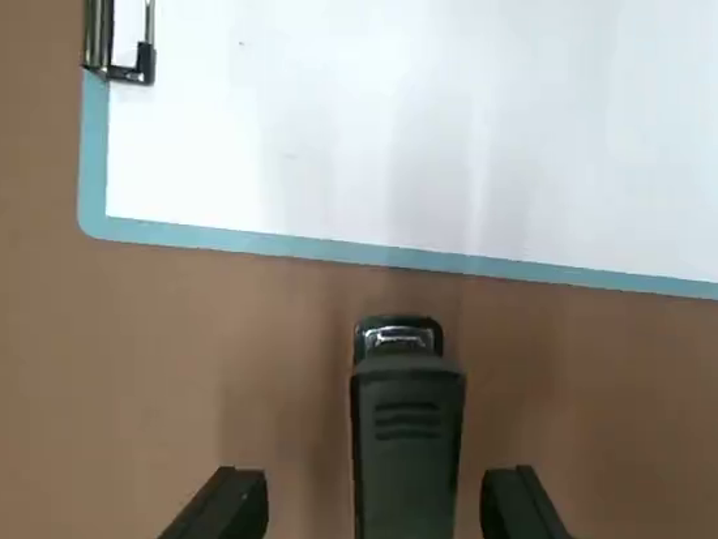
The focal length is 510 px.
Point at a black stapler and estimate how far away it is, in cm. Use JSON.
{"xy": [406, 470], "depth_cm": 15.1}
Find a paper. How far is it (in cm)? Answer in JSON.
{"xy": [447, 129], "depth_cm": 21.6}
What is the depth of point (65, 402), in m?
0.22
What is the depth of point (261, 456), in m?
0.23
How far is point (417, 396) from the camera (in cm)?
14.2
